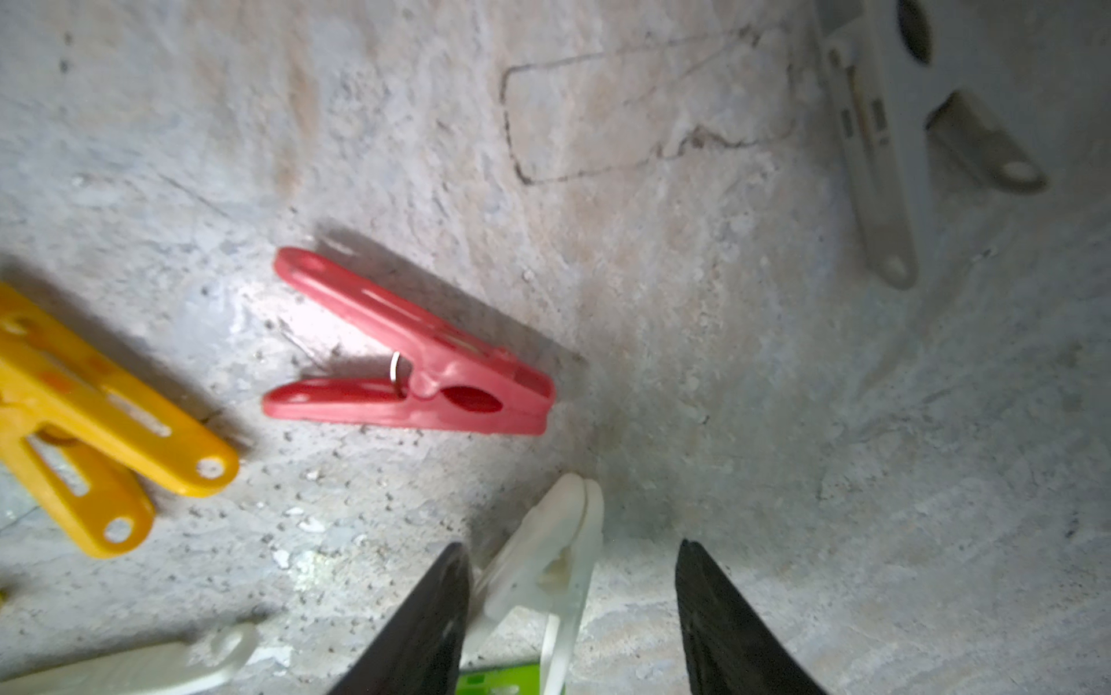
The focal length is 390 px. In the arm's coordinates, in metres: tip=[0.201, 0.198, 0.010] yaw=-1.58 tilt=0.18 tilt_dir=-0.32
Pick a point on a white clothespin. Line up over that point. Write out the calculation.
White clothespin: at (538, 575)
Where the gripper would land: (566, 566)
Offset right in the image ~ -0.007 m
Offset up in the image ~ -0.001 m
Image right, in the arm's axes = (cos(yaw), sin(yaw)) = (cos(-1.58), sin(-1.58)) = (-0.009, -1.000)
Image up, in the arm's axes = (-sin(yaw), cos(yaw)) = (1.000, -0.009)
Move = offset right * image right + offset up * image up = -0.007 * (-0.009, -1.000) + (-0.001) * (1.000, -0.009) = (-0.001, 0.007) m
New position = tip + move = (0.201, 0.198) + (-0.001, 0.007) = (0.200, 0.205) m
Distance to move = sqrt((-0.001)**2 + 0.007**2) = 0.007 m
Lined up before moving (within 0.02 m)? 0.007 < 0.02, so yes
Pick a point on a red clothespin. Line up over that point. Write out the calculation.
Red clothespin: at (472, 389)
Where the gripper would land: (566, 566)
Offset right in the image ~ -0.019 m
Offset up in the image ~ 0.045 m
Image right, in the arm's axes = (cos(yaw), sin(yaw)) = (cos(-1.58), sin(-1.58)) = (-0.009, -1.000)
Image up, in the arm's axes = (-sin(yaw), cos(yaw)) = (1.000, -0.009)
Move = offset right * image right + offset up * image up = -0.019 * (-0.009, -1.000) + 0.045 * (1.000, -0.009) = (0.045, 0.019) m
New position = tip + move = (0.201, 0.198) + (0.045, 0.019) = (0.246, 0.217) m
Distance to move = sqrt(0.045**2 + 0.019**2) = 0.049 m
Lined up before moving (within 0.02 m)? 0.049 >= 0.02, so no
